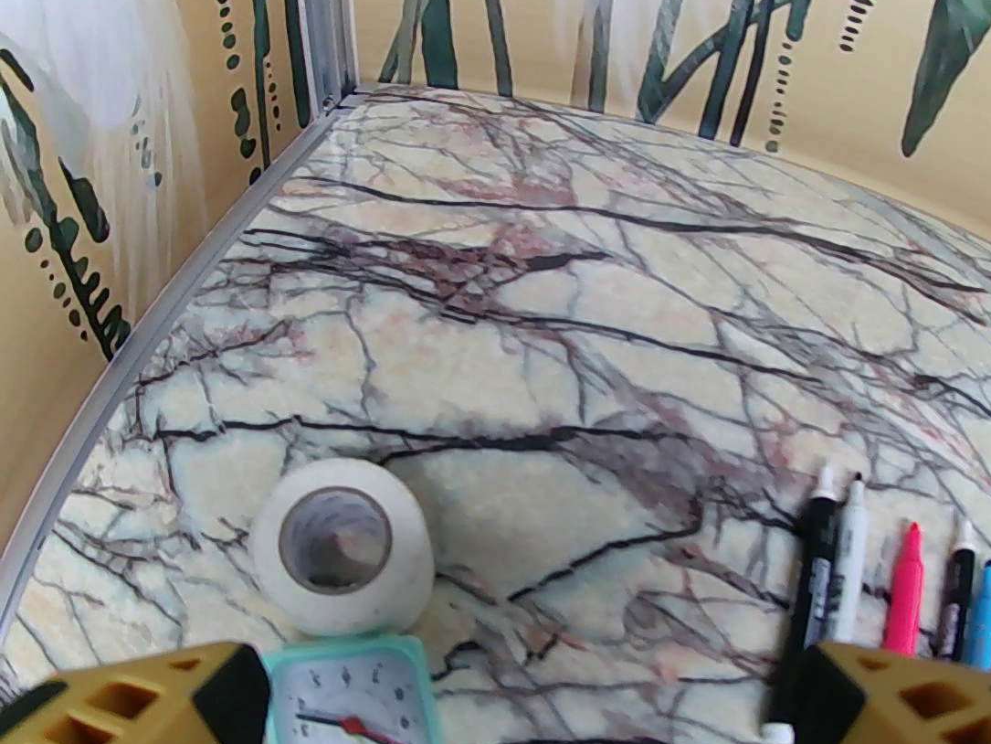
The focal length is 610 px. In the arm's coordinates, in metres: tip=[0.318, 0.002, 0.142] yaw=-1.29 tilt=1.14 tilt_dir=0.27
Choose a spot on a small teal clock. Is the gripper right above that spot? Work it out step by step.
Small teal clock: pixel (360, 733)
Where the gripper would land: (492, 734)
Gap right in the image ≈ -0.044 m
Gap up in the image ≈ -0.004 m
Image right, in the arm's axes = (cos(yaw), sin(yaw)) = (cos(-1.29), sin(-1.29)) = (0.277, -0.961)
Image up, in the arm's axes = (-sin(yaw), cos(yaw)) = (0.961, 0.277)
Move = gap right * image right + gap up * image up = -0.044 * (0.277, -0.961) + (-0.004) * (0.961, 0.277) = (-0.016, 0.041) m
New position = tip + move = (0.318, 0.002) + (-0.016, 0.041) = (0.302, 0.043) m
Length of the move = sqrt((-0.016)^2 + 0.041^2) = 0.044 m
Lined up (within 0.02 m)? 0.044 >= 0.02, so no
